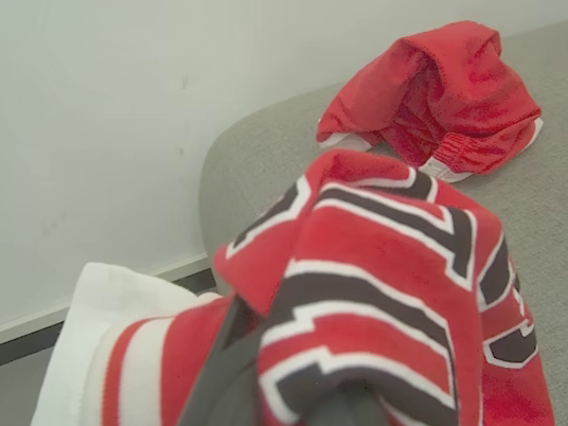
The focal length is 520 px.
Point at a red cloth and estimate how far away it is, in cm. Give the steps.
Location: (436, 98)
Opposite edges: (387, 49), (459, 178)
Size in the image = sqrt((459 - 387)^2 + (178 - 49)^2) = 148 px
Physical size: about 11.0 cm
Depth = focal length * physical size / size in the image = 520 * 11.0 / 148 = 38.6 cm
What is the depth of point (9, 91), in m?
0.63
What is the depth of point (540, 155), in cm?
41.4
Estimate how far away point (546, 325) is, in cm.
31.1
